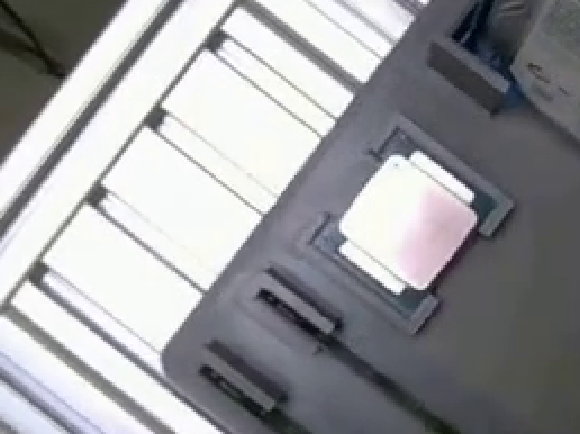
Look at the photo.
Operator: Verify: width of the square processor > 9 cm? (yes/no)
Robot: no
